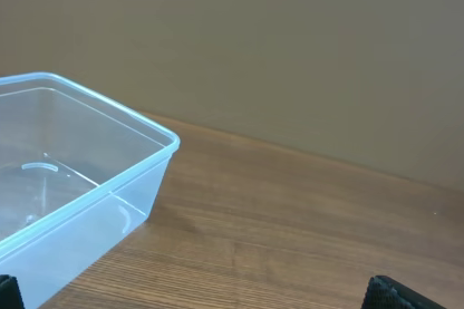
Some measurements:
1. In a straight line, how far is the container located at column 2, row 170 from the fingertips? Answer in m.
0.360m.
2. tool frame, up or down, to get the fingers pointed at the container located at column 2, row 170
Down.
